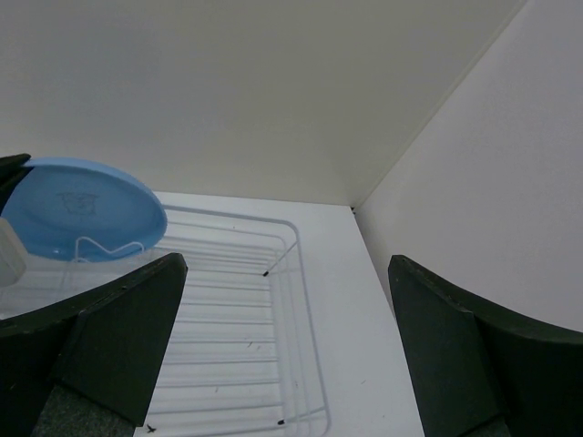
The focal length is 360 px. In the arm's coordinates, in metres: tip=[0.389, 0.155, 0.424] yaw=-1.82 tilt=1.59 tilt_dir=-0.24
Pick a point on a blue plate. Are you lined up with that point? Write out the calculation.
Blue plate: pixel (69, 199)
Going straight down, the gripper lands at: (183, 436)
Error right in the picture ≈ -0.186 m
Error up in the picture ≈ 0.194 m
Picture right, in the arm's axes = (cos(yaw), sin(yaw)) = (cos(-1.82), sin(-1.82)) = (-0.247, -0.969)
Picture up, in the arm's axes = (-sin(yaw), cos(yaw)) = (0.969, -0.247)
Move = error right × picture right + error up × picture up = -0.186 × (-0.247, -0.969) + 0.194 × (0.969, -0.247) = (0.234, 0.132) m
New position = tip + move = (0.389, 0.155) + (0.234, 0.132) = (0.623, 0.287) m
Distance to move = √(0.234² + 0.132²) = 0.269 m
Lined up (within 0.02 m)? 0.269 ≥ 0.02, so no
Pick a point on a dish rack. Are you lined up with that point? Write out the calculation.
Dish rack: pixel (241, 373)
Going straight down, the gripper lands at: (183, 436)
Error right in the picture ≈ 0.065 m
Error up in the picture ≈ 0.084 m
Picture right, in the arm's axes = (cos(yaw), sin(yaw)) = (cos(-1.82), sin(-1.82)) = (-0.247, -0.969)
Picture up, in the arm's axes = (-sin(yaw), cos(yaw)) = (0.969, -0.247)
Move = error right × picture right + error up × picture up = 0.065 × (-0.247, -0.969) + 0.084 × (0.969, -0.247) = (0.065, -0.084) m
New position = tip + move = (0.389, 0.155) + (0.065, -0.084) = (0.454, 0.071) m
Distance to move = √(0.065² + (-0.084)²) = 0.106 m
Lined up (within 0.02 m)? 0.106 ≥ 0.02, so no
